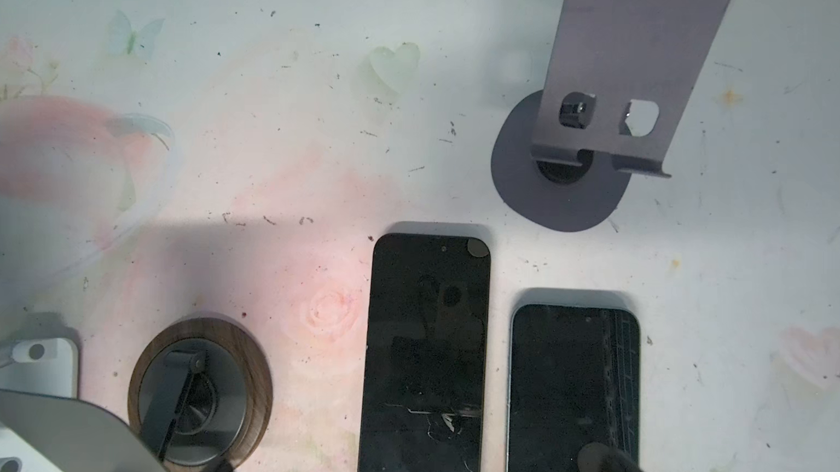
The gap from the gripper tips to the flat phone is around 12.8 cm.
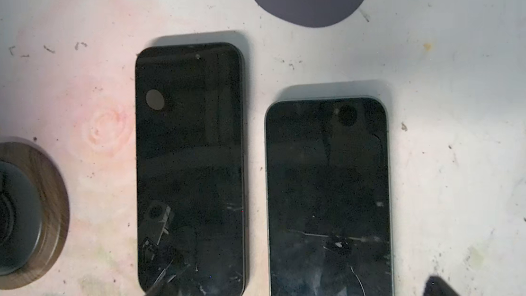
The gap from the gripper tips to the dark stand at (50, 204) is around 20.2 cm.
